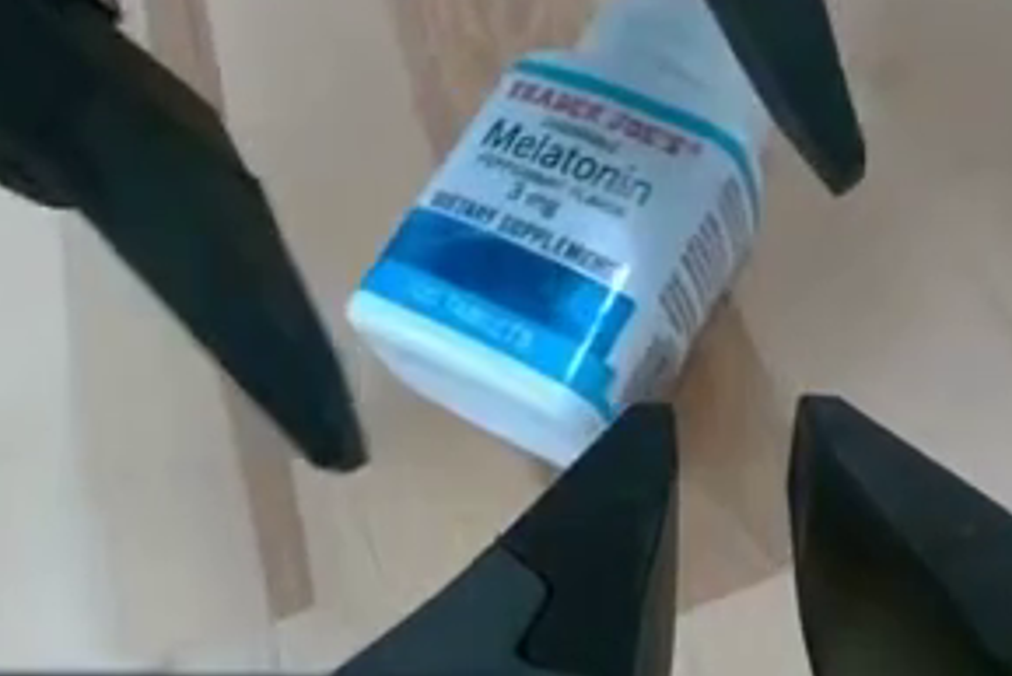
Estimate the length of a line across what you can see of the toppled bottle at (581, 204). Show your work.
Real size ~ 5.1 cm
Opposite edges: (470, 125), (719, 301)
Size in pixels = sqrt((719 - 470)**2 + (301 - 125)**2) = 305 px
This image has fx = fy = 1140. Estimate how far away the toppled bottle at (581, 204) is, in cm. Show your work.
Depth = focal length * real size / size in pixels = 1140 * 5.1 / 305 = 19.1 cm
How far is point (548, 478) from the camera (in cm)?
20.7
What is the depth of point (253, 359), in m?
0.129
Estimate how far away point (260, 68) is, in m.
0.276
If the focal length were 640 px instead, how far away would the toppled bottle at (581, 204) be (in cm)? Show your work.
Depth = focal length * real size / size in pixels = 640 * 5.1 / 305 = 10.7 cm
